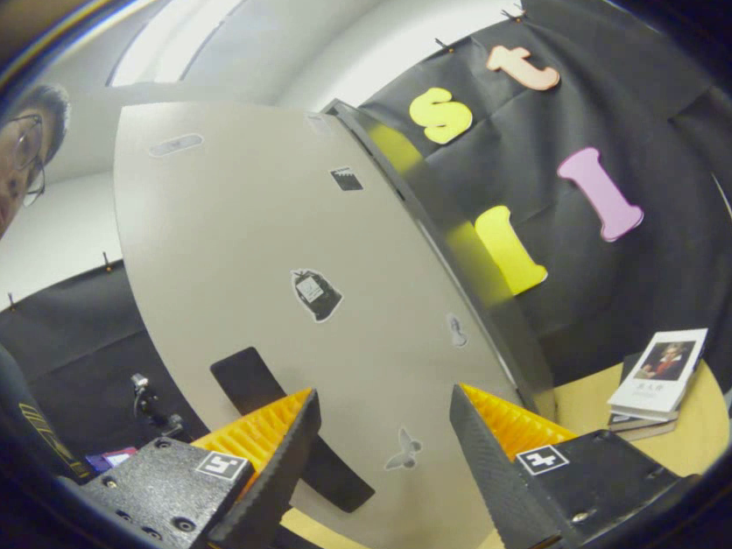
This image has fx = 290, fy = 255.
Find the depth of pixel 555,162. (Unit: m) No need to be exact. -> 0.64m
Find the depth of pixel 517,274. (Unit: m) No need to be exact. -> 0.75m
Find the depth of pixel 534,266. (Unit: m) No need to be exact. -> 0.72m
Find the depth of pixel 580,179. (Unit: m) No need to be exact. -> 0.60m
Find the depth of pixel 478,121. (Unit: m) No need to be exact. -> 0.77m
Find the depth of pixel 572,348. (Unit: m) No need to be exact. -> 0.66m
